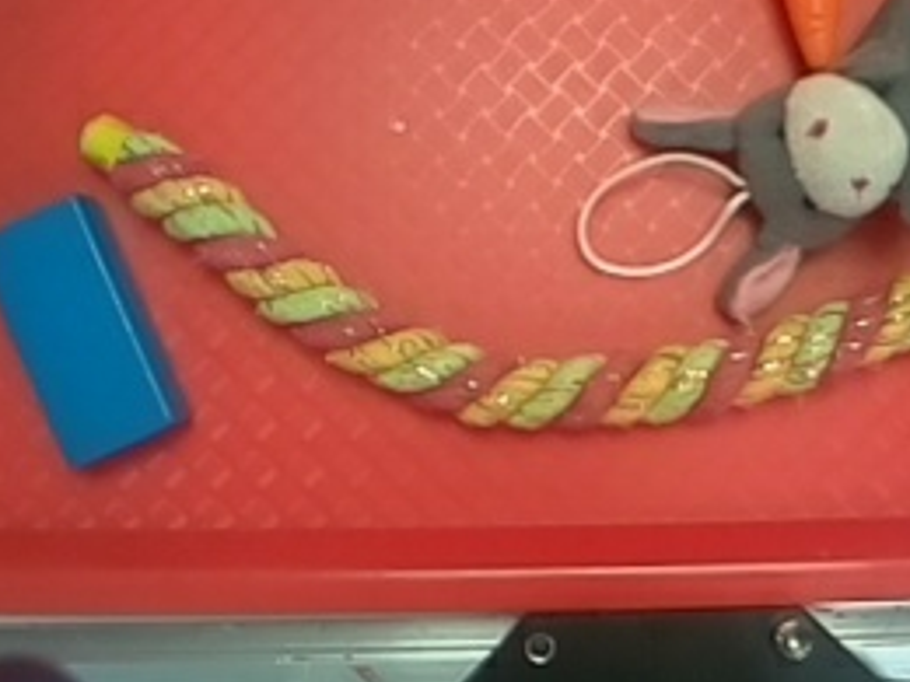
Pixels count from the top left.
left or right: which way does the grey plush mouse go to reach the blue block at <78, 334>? left
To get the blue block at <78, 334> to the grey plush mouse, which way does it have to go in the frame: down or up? up
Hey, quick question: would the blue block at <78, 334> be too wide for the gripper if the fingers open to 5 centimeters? No.
